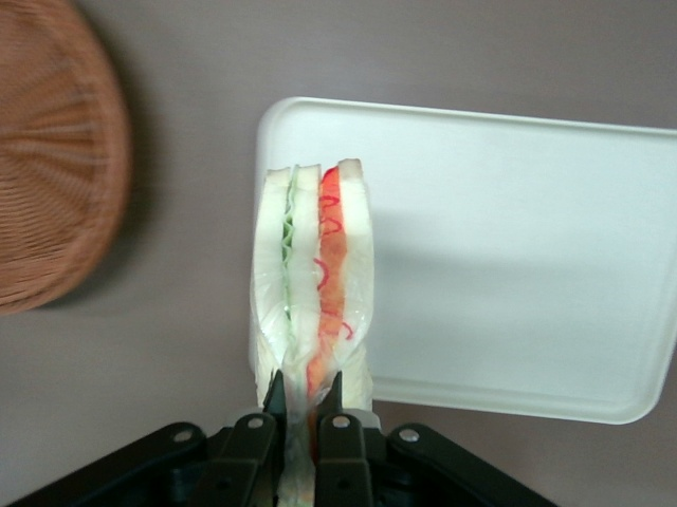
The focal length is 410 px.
Is distance camera to the spot at (x=340, y=389) smaller than 0.3 meters? Yep
Do you have the sandwich in sight? Yep
What's the distance to the spot at (x=369, y=433) from the camera position, in meters? 0.119
